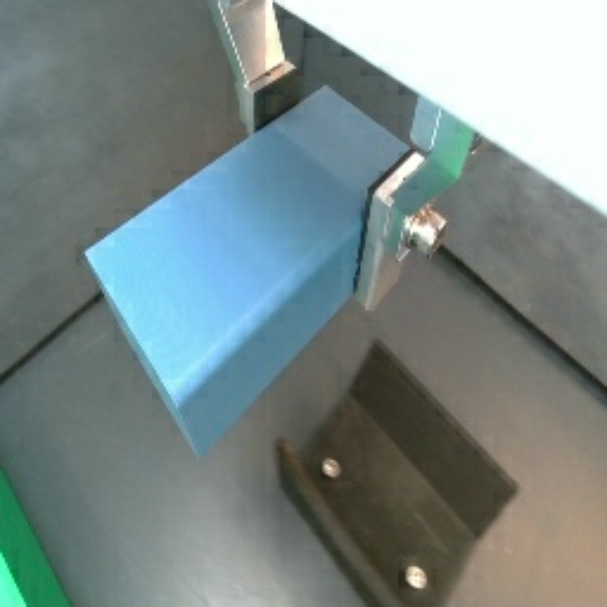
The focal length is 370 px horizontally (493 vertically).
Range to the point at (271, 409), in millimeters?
300 millimeters
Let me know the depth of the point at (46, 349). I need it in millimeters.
322 millimeters
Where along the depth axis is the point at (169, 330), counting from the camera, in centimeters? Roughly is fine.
10 centimeters
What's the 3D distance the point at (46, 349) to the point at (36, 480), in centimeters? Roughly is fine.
9 centimeters
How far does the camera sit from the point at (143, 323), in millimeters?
103 millimeters
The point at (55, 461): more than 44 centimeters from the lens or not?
no
